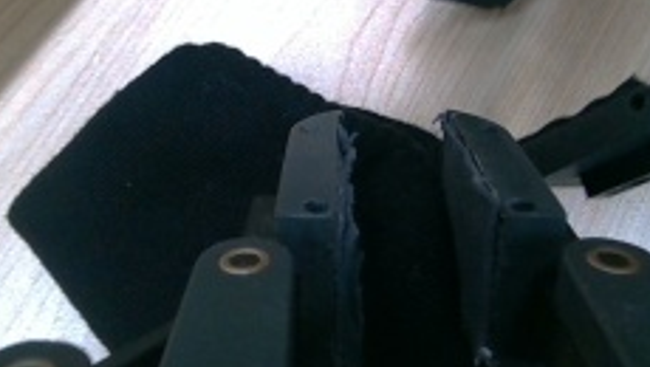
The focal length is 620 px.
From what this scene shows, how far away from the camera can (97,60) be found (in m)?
0.146

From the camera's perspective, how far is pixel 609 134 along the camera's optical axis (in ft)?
0.337

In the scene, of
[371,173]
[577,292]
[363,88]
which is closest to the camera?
[577,292]

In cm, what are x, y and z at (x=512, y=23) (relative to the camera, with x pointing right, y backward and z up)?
(5.0, -16.0, 4.3)

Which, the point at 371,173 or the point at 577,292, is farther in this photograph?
the point at 371,173

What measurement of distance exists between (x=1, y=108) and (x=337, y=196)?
10.0 centimetres

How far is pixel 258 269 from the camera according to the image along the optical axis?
71 millimetres

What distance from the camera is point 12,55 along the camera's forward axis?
144mm

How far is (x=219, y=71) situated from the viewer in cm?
10.5

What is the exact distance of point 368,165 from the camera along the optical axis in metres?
0.097

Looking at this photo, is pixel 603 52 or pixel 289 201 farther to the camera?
pixel 603 52

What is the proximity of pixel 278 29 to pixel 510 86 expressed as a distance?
62mm

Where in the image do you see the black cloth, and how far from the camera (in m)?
(159, 173), 0.106 m

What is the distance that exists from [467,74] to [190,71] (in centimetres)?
8.0

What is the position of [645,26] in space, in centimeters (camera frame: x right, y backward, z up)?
(8.9, -16.5, 4.3)

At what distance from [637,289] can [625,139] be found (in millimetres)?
45

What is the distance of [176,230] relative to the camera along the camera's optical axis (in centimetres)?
10.3

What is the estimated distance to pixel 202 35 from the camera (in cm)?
15.0
